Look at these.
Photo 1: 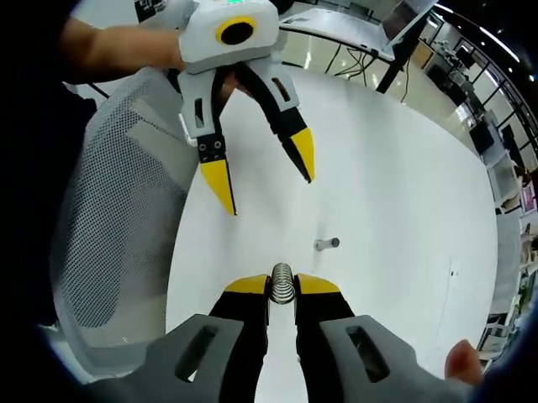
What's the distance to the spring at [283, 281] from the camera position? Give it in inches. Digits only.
4.5
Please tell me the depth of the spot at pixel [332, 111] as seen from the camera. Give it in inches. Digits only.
13.0
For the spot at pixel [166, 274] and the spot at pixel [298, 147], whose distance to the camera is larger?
spot at pixel [166, 274]
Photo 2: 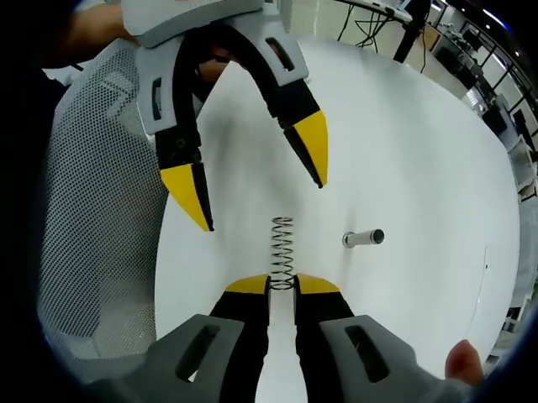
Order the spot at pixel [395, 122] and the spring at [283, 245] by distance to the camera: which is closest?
spring at [283, 245]
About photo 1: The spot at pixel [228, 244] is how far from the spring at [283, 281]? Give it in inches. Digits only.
5.4
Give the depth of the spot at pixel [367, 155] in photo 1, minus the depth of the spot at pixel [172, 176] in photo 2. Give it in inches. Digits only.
8.4
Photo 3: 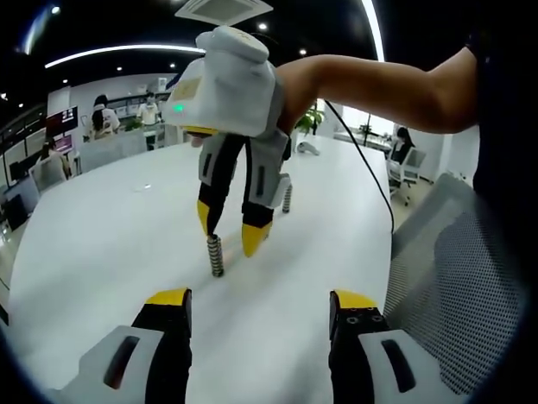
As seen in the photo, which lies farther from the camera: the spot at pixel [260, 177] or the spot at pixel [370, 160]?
spot at pixel [370, 160]
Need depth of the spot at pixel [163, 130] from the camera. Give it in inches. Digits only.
93.6
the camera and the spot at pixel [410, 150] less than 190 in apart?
Yes.
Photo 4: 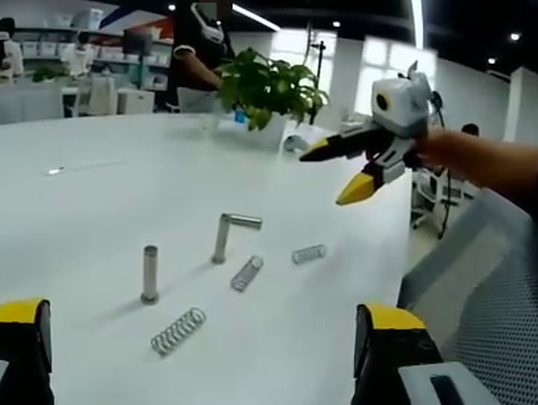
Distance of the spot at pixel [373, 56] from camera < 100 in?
No.
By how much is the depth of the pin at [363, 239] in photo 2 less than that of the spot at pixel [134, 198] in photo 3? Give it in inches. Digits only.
9.5
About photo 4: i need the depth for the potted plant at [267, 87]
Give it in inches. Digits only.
31.8
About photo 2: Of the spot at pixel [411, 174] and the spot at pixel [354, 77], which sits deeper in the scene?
spot at pixel [354, 77]
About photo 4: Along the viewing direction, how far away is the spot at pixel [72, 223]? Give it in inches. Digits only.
11.6
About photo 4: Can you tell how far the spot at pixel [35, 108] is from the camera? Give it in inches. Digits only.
30.9
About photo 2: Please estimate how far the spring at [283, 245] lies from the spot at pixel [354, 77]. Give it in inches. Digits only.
11.7
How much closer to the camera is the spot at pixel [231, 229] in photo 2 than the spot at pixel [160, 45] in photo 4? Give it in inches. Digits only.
141.0
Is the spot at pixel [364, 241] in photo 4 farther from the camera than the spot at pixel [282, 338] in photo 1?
Yes.
